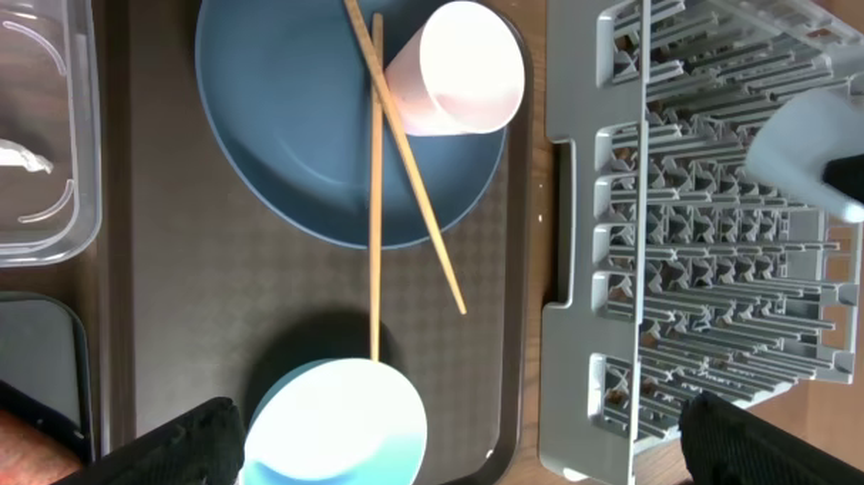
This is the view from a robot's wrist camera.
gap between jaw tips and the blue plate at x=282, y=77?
approx. 27.5cm
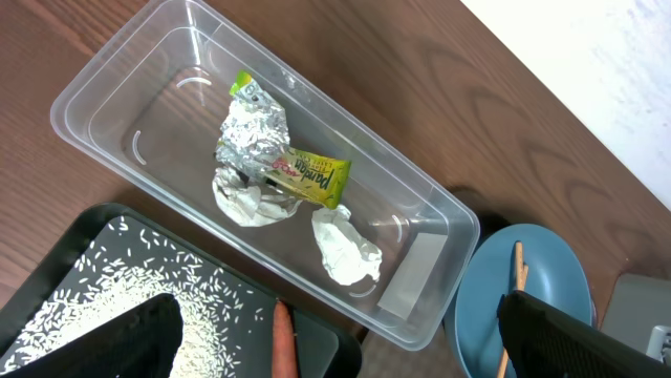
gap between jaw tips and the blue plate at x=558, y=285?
approx. 44.1cm
